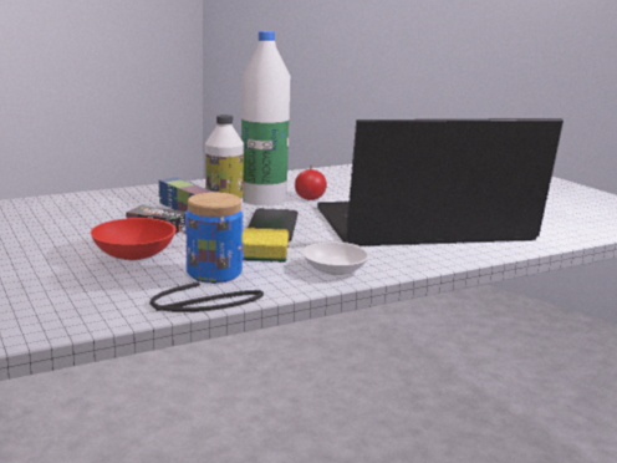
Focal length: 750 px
The bowl at <336, 257> and the jar at <214, 237> are 8.2in apart.
For the jar at <214, 237> versus the laptop at <447, 181>, closer to the camera is the jar.
The bowl at <336, 257> appears at a camera distance of 43.9in.
The depth of the surface at <504, 179> exceeds that of the surface at <234, 250> by 6.6in.
The estimated depth of the surface at <270, 196> from the camera is 54.2in.
Depth-wise, the surface at <326, 212> exceeds the surface at <234, 201> by 11.9in.
Measured from the camera, the surface at <378, 228> is 46.3in away.
Between the laptop at <447, 181> and the surface at <270, 196>, the distance is 13.9in.
